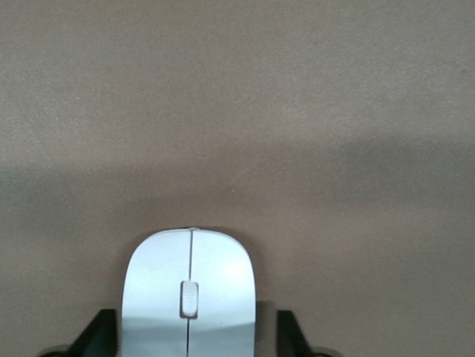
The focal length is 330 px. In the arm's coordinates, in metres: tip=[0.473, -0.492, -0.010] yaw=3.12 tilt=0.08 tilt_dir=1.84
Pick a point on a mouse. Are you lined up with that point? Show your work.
Mouse: pixel (189, 322)
Going straight down, the gripper lands at: (196, 334)
Gap right in the image ≈ 0.000 m
Gap up in the image ≈ 0.022 m
Image right, in the arm's axes = (cos(yaw), sin(yaw)) = (cos(3.12), sin(3.12)) = (-1.000, 0.022)
Image up, in the arm's axes = (-sin(yaw), cos(yaw)) = (-0.022, -1.000)
Move = gap right * image right + gap up * image up = 0.000 * (-1.000, 0.022) + 0.022 * (-0.022, -1.000) = (0.000, -0.022) m
Goal = tip + move = (0.473, -0.492) + (0.000, -0.022) = (0.473, -0.514) m
Distance to move = sqrt(0.000^2 + (-0.022)^2) = 0.022 m
Lined up (within 0.02 m)? 0.022 >= 0.02, so no
